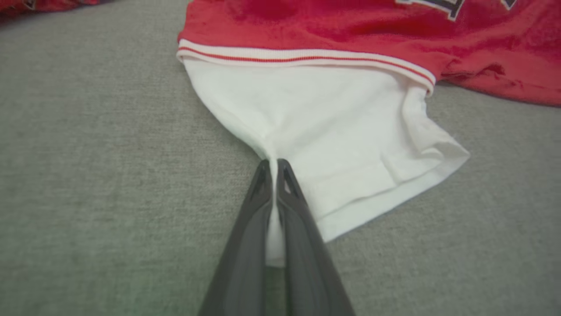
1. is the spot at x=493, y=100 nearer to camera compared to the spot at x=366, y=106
No
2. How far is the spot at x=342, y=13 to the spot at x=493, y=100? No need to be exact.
Just about 13 centimetres.
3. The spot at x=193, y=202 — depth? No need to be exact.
9 centimetres.
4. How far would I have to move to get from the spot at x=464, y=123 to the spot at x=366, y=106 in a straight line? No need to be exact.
Approximately 7 centimetres.
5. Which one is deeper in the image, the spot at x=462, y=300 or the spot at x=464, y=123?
The spot at x=464, y=123 lies farther out.
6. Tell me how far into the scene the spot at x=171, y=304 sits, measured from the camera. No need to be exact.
The spot at x=171, y=304 sits about 7 centimetres away.
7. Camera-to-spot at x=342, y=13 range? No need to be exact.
It's about 15 centimetres away.
